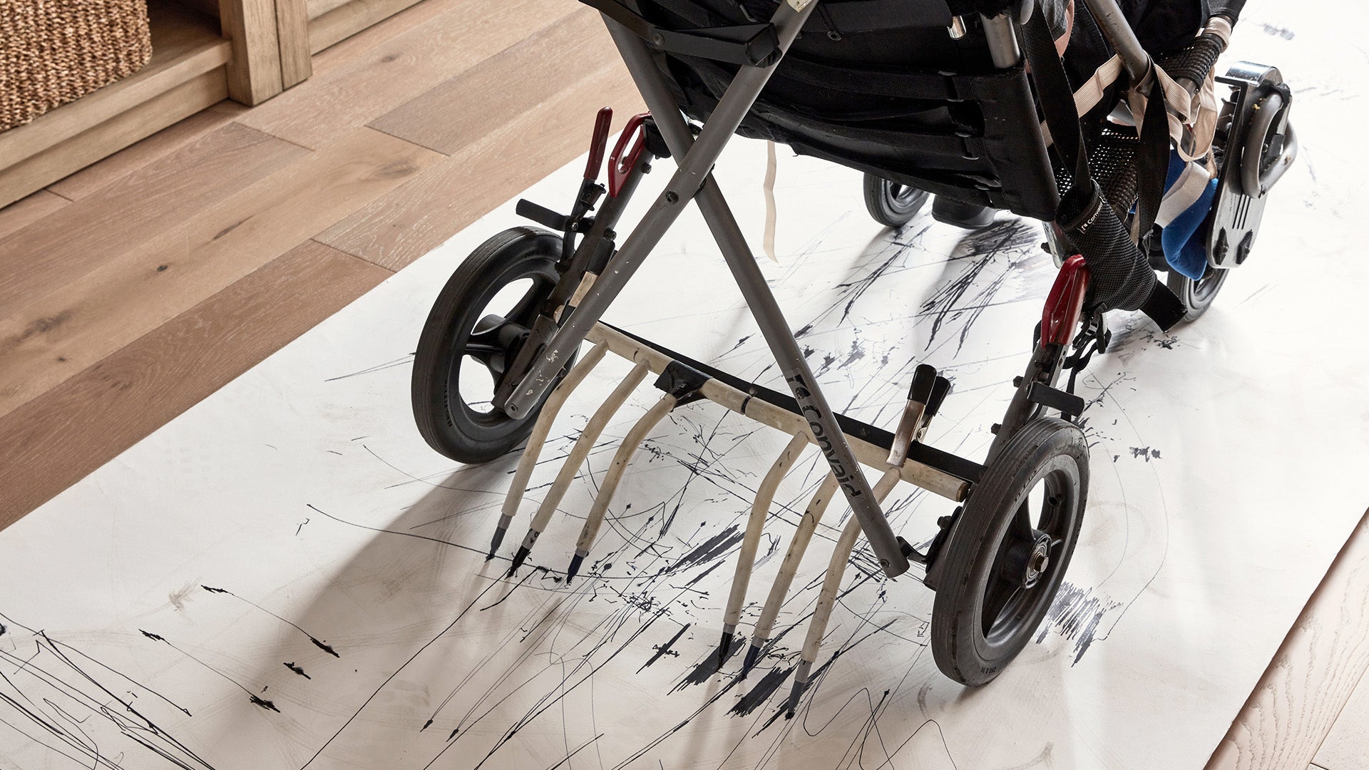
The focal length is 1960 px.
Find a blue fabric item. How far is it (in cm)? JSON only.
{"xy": [1187, 227], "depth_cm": 219.1}
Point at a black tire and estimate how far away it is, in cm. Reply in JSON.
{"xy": [1010, 550], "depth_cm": 197.1}
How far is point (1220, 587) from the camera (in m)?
2.16
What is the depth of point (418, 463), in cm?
226.6
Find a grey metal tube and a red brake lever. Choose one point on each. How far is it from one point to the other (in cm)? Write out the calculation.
Grey metal tube: at (764, 304), depth ≈ 182.3 cm
Red brake lever: at (1064, 301), depth ≈ 194.7 cm
Gap in the image plane ≈ 30.3 cm
Depth gap = 194.7 - 182.3 = 12.4 cm
Straight-line distance = sqrt(gap in the image plane^2 + depth gap^2) = sqrt(30.3^2 + 12.4^2) = 32.7 cm
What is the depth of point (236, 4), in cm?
286.9
